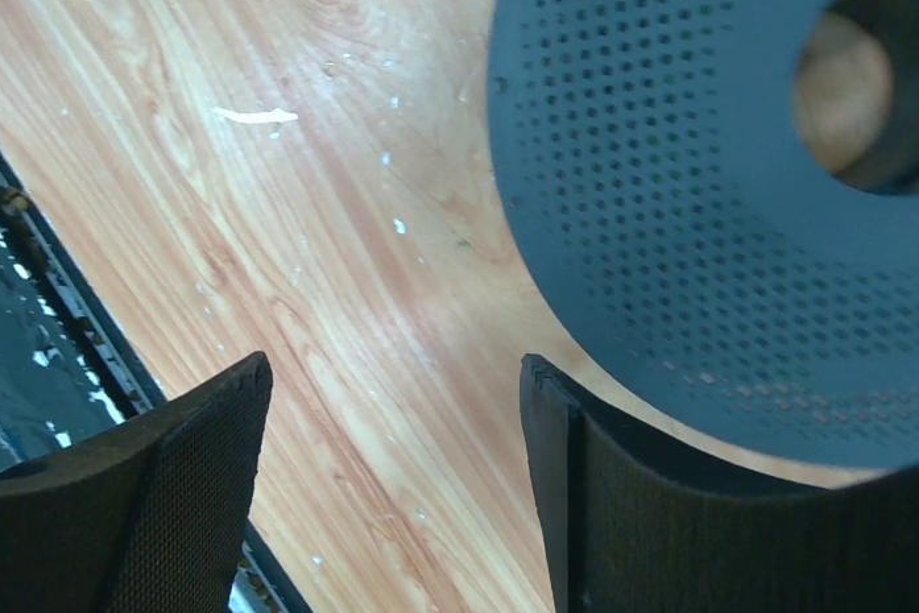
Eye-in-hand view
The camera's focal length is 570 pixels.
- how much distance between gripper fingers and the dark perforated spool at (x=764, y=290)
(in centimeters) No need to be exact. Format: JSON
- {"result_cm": 10}
